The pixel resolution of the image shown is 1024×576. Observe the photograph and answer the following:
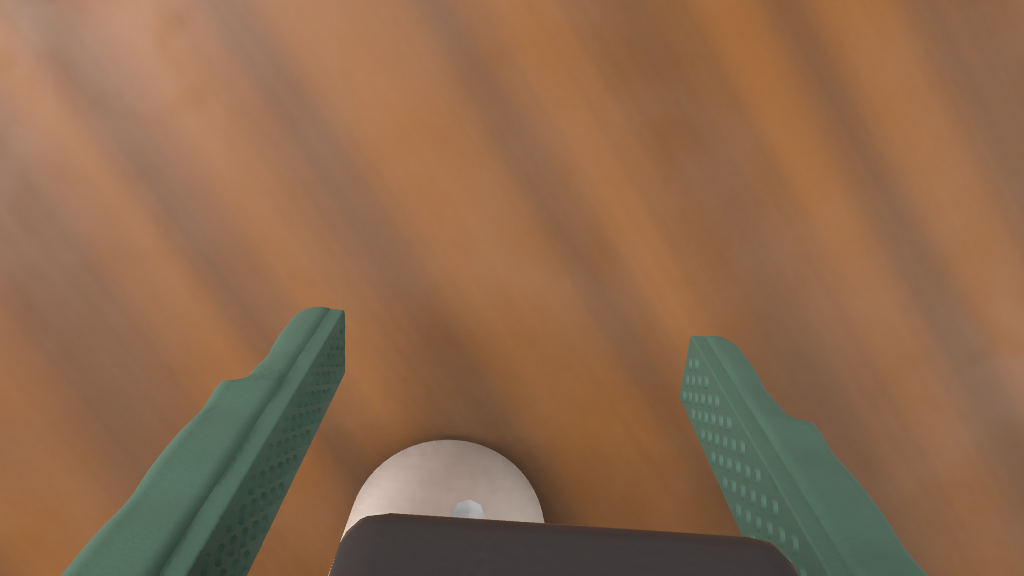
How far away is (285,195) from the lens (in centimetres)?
20.4

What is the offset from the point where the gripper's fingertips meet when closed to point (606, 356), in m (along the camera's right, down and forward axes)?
(0.028, 0.005, 0.049)

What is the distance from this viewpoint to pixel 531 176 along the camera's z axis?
0.207 m

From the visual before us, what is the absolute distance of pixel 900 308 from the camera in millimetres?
220

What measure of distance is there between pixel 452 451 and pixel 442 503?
3.3 centimetres

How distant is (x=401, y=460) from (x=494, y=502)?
3.8 centimetres

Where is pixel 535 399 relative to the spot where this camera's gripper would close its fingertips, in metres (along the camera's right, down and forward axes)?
(0.006, 0.019, 0.050)

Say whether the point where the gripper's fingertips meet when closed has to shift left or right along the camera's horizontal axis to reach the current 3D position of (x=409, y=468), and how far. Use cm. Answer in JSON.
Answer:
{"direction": "left", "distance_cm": 2.9}

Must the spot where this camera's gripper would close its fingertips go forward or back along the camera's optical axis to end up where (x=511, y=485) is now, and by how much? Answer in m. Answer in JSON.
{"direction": "forward", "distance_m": 0.029}

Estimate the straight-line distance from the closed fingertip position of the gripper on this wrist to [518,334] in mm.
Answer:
46

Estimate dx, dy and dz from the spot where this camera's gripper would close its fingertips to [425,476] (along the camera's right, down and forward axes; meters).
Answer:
(-0.024, 0.035, 0.020)

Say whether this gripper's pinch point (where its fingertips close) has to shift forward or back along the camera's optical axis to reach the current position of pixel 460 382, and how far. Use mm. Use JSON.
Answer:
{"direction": "forward", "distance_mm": 47}

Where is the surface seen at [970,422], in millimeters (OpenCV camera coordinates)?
(148, 43, 228)

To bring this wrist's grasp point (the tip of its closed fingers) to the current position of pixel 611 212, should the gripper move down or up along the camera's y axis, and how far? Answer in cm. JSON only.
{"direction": "up", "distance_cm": 3.8}

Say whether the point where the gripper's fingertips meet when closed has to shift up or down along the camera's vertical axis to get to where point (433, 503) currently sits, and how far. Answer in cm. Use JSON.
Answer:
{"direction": "down", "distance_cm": 3.7}

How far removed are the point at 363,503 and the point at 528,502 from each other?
0.149 feet

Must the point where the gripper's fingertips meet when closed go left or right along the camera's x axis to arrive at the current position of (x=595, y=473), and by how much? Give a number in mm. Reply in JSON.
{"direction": "right", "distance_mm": 25}

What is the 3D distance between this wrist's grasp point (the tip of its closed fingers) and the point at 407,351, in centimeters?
5.6

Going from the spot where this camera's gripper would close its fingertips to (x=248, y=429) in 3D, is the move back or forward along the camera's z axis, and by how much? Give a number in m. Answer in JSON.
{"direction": "back", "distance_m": 0.055}

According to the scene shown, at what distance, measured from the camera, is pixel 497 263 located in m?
0.210
